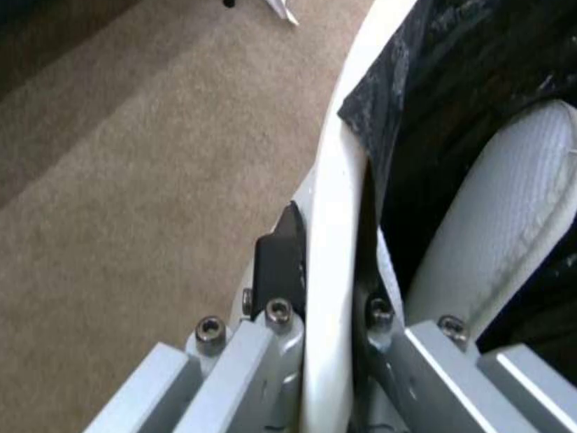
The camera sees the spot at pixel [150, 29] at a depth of 0.635 m.
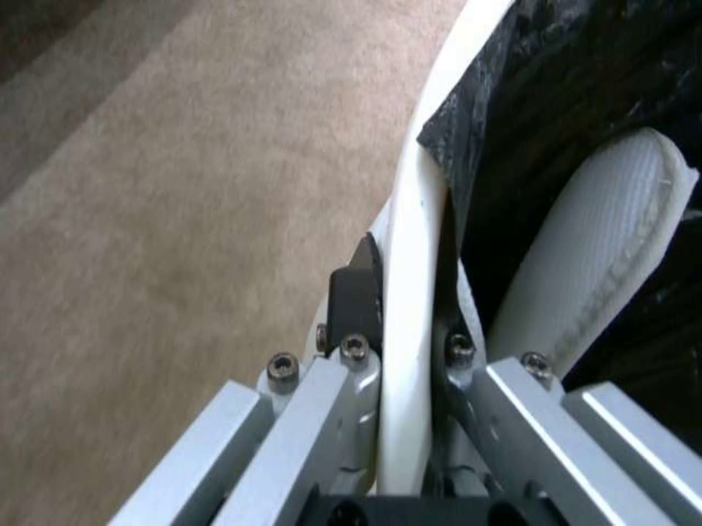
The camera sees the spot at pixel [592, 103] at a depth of 0.161 m.
